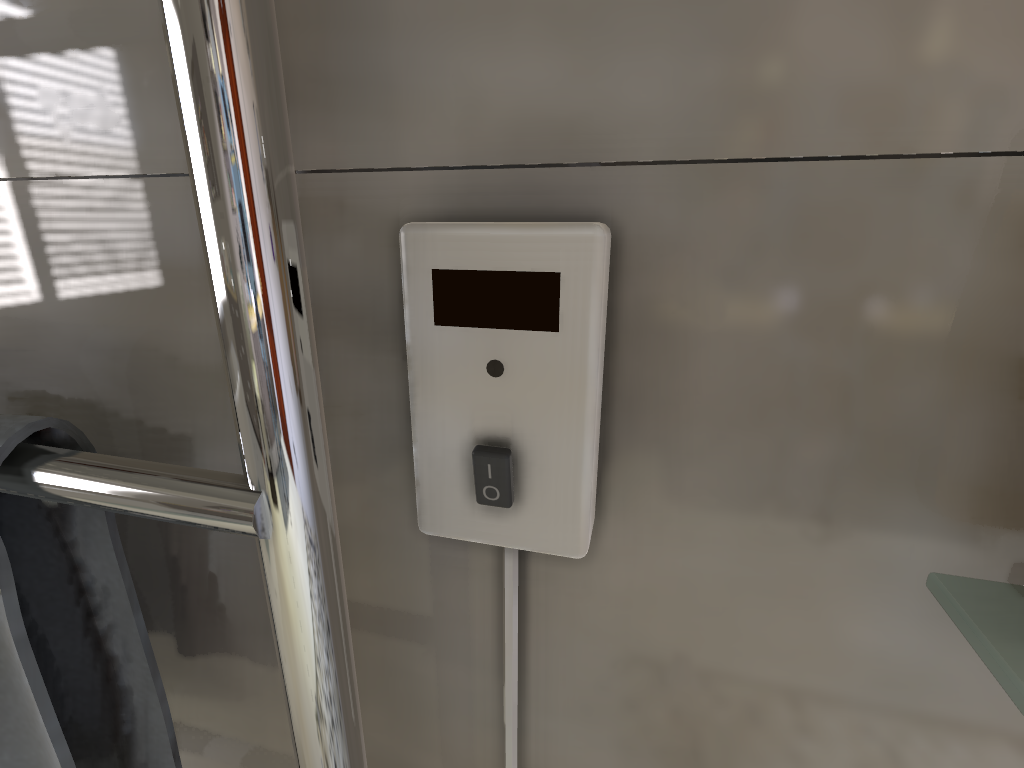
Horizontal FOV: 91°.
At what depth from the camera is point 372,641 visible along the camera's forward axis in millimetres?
315

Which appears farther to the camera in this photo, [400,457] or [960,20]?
[400,457]

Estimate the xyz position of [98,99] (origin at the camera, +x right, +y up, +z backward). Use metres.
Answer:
(-0.204, 0.140, -0.250)

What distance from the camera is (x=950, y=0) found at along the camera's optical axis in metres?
0.16

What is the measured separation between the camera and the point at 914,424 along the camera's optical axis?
200 millimetres

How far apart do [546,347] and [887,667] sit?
22.0 cm

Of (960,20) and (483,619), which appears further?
(483,619)

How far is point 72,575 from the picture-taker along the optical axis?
28.2 cm

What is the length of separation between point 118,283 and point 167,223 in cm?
5.3

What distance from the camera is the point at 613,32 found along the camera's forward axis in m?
0.19

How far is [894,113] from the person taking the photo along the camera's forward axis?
173 millimetres

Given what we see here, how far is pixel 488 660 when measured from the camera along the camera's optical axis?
0.29 m

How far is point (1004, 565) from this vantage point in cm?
20.7

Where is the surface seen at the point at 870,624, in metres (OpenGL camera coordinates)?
(0.162, -0.109, -0.229)

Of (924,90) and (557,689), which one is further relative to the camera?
(557,689)

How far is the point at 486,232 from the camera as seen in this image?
18.6 centimetres

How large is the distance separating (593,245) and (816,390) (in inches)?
4.39

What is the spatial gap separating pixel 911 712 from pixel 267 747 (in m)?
0.41

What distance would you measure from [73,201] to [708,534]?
1.213ft

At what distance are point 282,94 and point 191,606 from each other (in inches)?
13.61

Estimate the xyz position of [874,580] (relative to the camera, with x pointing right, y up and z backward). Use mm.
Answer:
(160, -86, -223)
